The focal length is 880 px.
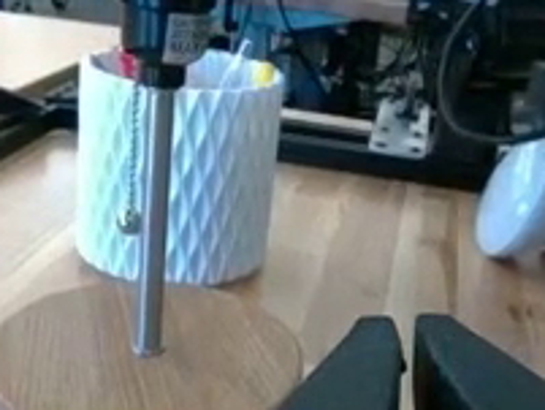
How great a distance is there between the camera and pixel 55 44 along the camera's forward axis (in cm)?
120.8

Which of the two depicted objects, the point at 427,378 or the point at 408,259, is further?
the point at 408,259

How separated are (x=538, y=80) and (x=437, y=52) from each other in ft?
0.551

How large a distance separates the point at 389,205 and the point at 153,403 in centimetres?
36.6

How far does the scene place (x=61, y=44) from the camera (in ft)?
3.972

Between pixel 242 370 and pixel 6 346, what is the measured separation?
102 mm

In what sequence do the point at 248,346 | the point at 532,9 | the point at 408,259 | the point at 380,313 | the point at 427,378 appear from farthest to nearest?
the point at 532,9, the point at 408,259, the point at 380,313, the point at 248,346, the point at 427,378

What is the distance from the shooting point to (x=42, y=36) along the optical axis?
1.236m

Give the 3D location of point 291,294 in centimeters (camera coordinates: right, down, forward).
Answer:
(1.2, 5.4, 53.1)

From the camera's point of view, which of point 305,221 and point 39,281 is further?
point 305,221

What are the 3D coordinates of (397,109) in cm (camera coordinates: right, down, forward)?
(12.4, -9.4, 86.1)

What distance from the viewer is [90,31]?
1.304 metres

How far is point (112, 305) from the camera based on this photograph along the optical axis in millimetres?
429

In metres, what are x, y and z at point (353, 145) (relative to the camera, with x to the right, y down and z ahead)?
(0.073, -0.052, 0.770)

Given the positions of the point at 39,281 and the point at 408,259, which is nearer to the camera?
the point at 39,281

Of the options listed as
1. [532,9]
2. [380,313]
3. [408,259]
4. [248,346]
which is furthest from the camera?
[532,9]

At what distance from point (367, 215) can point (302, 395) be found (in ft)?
1.904

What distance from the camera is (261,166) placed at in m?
0.519

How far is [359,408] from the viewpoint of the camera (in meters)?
0.077

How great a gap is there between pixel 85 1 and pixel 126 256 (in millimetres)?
2185

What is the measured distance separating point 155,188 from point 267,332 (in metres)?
0.097

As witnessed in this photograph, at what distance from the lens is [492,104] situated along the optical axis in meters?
0.718

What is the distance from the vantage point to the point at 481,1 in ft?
2.177
